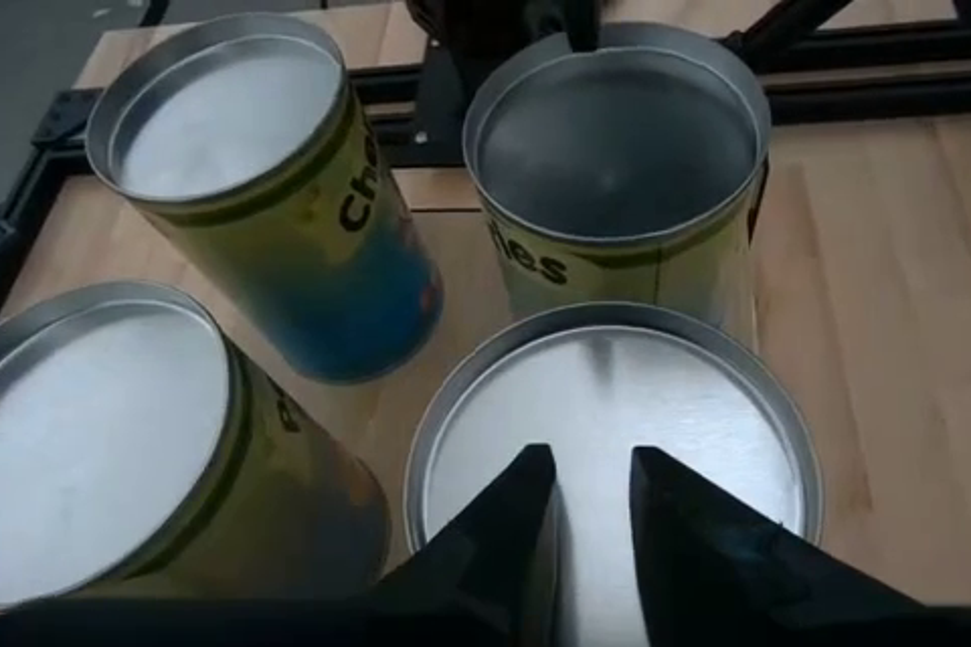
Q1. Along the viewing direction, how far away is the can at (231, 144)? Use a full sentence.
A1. The distance between the lens and the can at (231, 144) is 16.0 cm.

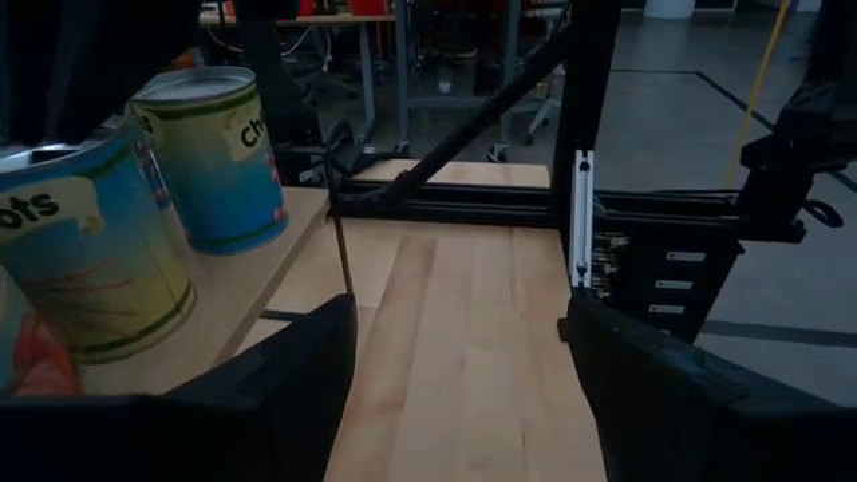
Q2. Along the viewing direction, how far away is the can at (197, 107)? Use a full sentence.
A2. The distance between the lens and the can at (197, 107) is 22.7 cm.

